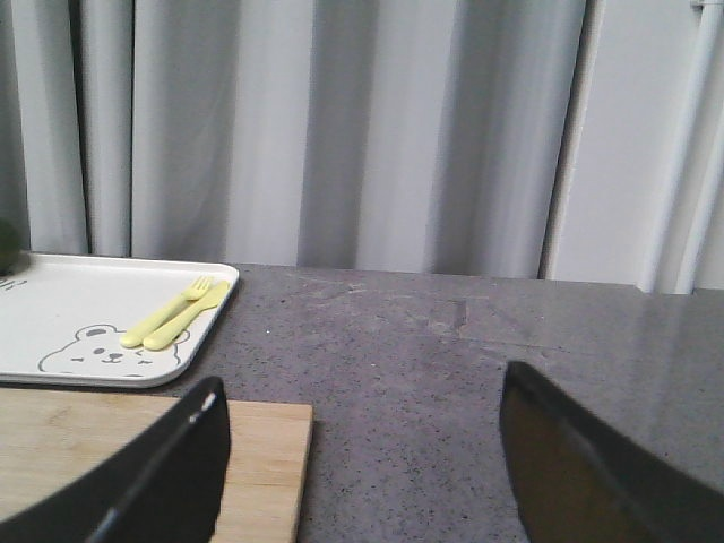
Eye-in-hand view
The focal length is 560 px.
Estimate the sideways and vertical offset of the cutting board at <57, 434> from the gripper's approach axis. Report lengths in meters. Left by 0.20 meters, down by 0.17 meters
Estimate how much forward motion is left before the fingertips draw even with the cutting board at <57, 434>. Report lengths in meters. Approx. 0.21 meters
